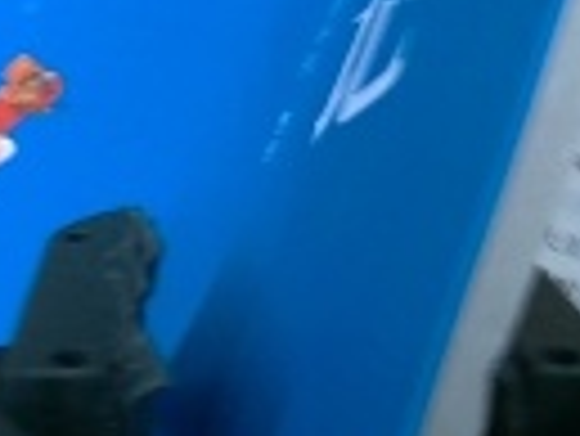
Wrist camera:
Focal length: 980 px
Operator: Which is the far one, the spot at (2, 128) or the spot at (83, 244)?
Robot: The spot at (2, 128)
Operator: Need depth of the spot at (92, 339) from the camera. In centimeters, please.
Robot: About 8.2 centimetres
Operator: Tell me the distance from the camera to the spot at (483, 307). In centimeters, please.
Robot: About 8.1 centimetres
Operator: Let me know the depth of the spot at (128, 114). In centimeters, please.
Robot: About 17.1 centimetres
